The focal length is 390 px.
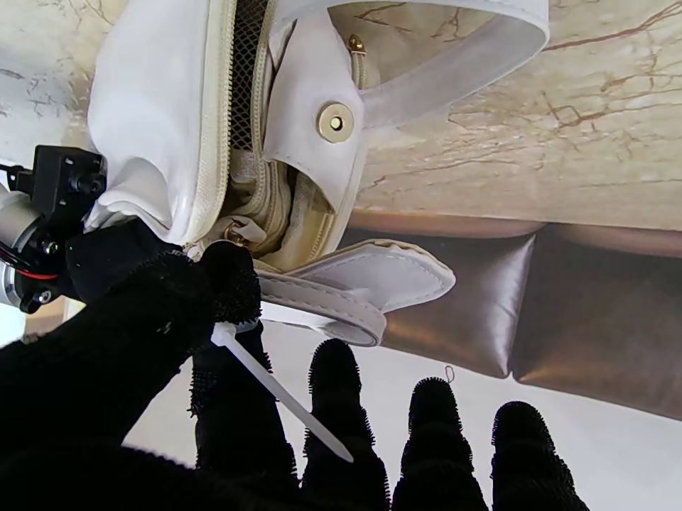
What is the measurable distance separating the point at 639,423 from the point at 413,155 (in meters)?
0.40

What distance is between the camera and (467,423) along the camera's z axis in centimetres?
50.1

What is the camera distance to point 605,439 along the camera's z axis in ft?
1.41

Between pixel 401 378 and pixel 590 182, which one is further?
pixel 401 378

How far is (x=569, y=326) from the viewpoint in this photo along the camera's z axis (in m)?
0.48

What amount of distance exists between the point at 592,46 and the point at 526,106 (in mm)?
65

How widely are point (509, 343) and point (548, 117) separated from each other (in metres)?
0.34

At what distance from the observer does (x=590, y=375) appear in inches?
17.88

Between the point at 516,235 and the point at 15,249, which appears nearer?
the point at 15,249

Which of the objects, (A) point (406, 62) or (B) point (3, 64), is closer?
(A) point (406, 62)

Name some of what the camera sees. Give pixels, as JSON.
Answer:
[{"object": "white cable tie", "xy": [287, 399]}, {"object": "strap", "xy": [453, 63]}, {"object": "bag", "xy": [154, 106]}, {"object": "snap button", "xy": [335, 122]}]

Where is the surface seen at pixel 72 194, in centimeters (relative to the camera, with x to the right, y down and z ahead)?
(-17.7, -4.0, 26.5)

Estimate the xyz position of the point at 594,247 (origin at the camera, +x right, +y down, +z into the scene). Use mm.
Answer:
(334, -10, 494)

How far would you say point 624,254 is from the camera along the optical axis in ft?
1.56

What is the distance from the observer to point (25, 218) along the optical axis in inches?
10.10

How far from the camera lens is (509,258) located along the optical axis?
0.54 m

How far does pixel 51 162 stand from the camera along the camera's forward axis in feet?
0.83

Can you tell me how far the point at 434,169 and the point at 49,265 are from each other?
33.5 centimetres
